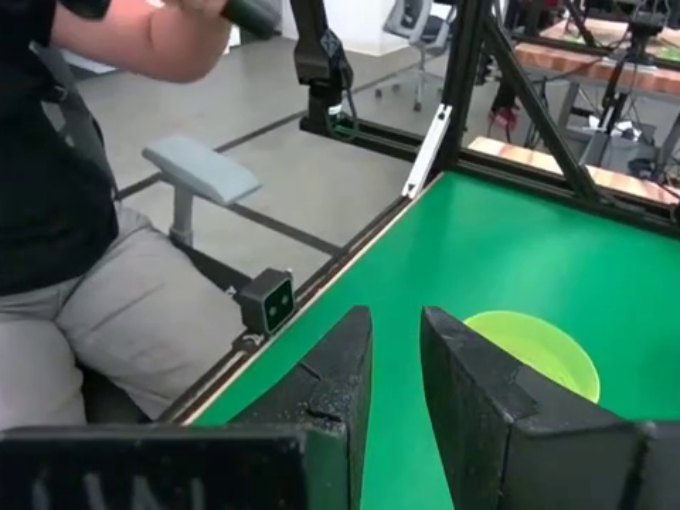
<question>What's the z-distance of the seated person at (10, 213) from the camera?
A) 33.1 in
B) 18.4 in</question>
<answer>B)</answer>
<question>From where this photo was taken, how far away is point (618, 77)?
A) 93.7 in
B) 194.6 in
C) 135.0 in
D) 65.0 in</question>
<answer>D)</answer>
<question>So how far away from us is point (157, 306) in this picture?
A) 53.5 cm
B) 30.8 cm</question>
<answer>A)</answer>
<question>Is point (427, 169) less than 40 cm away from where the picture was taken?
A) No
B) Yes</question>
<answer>A)</answer>
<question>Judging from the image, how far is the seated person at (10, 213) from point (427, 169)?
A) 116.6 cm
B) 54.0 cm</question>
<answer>B)</answer>
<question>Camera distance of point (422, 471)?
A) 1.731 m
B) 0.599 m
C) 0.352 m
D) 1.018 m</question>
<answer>C)</answer>
